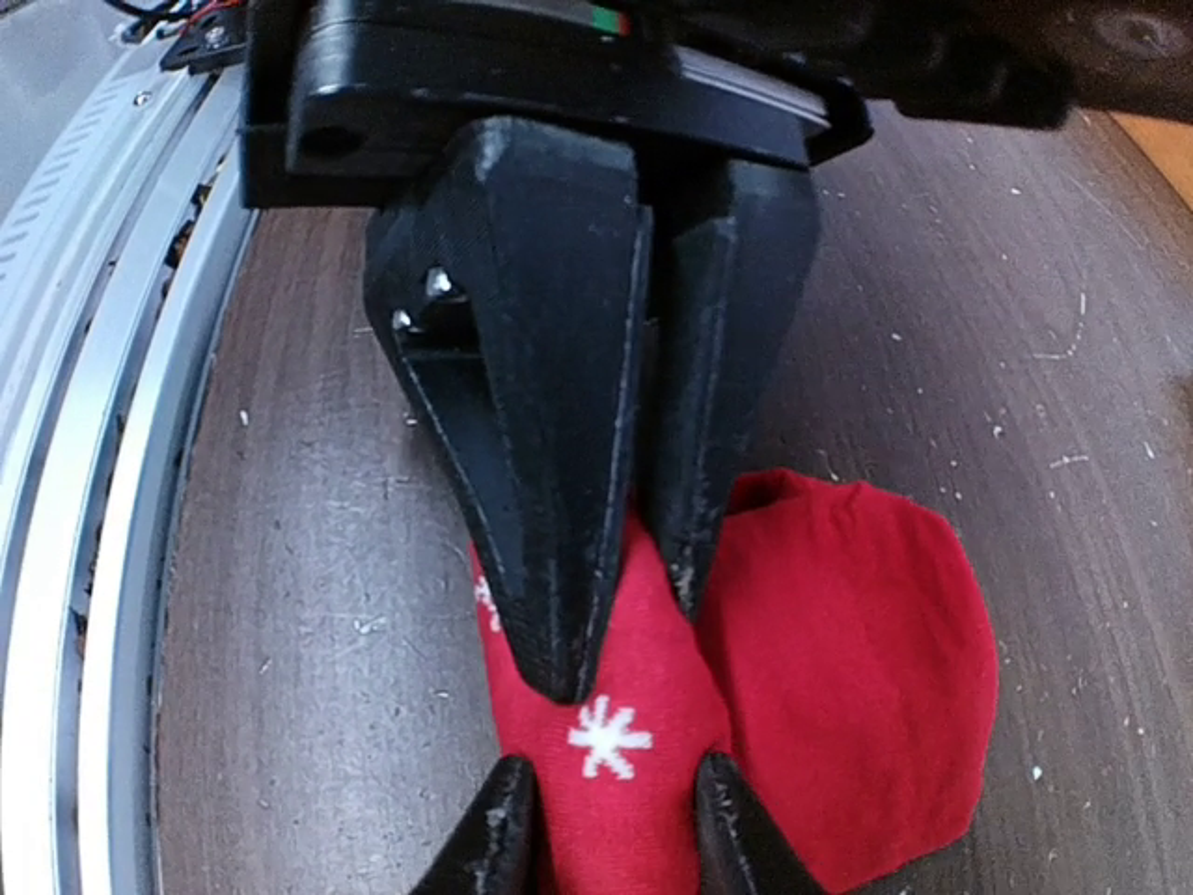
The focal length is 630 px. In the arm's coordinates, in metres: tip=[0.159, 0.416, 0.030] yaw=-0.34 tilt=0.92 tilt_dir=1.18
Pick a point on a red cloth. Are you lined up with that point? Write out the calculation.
Red cloth: pixel (834, 666)
Spot straight below the gripper: (615, 783)
Gap right in the image ≈ 0.042 m
Gap up in the image ≈ 0.019 m
Image right, in the arm's axes = (cos(yaw), sin(yaw)) = (cos(-0.34), sin(-0.34)) = (0.943, -0.333)
Image up, in the arm's axes = (-sin(yaw), cos(yaw)) = (0.333, 0.943)
Move = gap right × image right + gap up × image up = 0.042 × (0.943, -0.333) + 0.019 × (0.333, 0.943) = (0.046, 0.004) m
New position = tip + move = (0.159, 0.416) + (0.046, 0.004) = (0.205, 0.420) m
Distance to move = √(0.046² + 0.004²) = 0.046 m
Lined up (within 0.02 m)? 0.046 ≥ 0.02, so no
